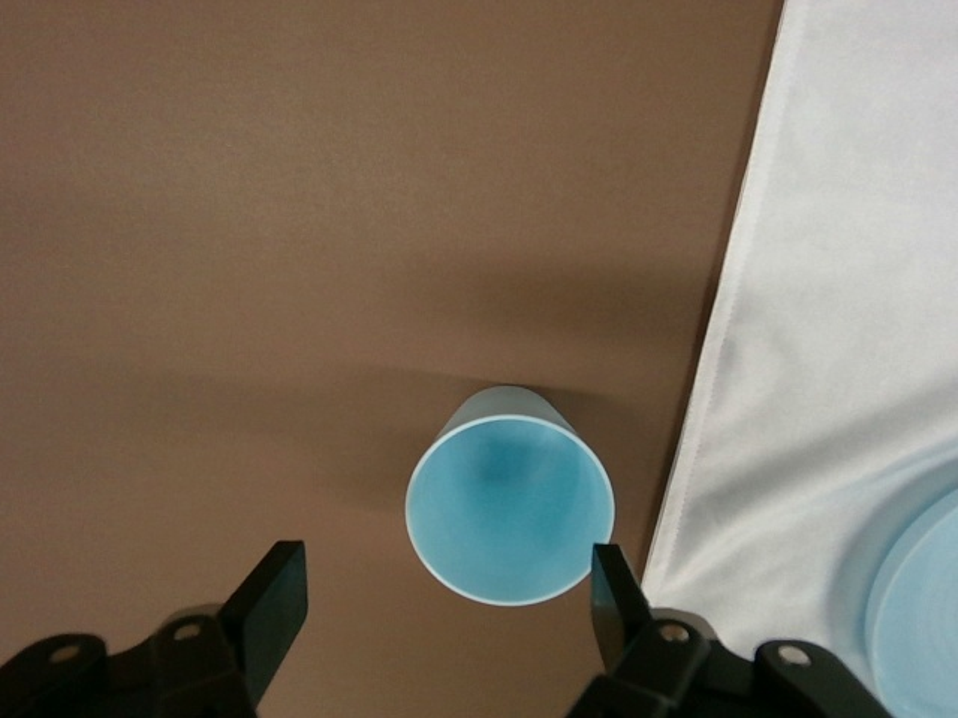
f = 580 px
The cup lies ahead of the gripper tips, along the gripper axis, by 12 cm.
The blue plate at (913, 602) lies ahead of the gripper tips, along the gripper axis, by 14 cm.
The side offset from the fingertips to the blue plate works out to 24 cm to the right.
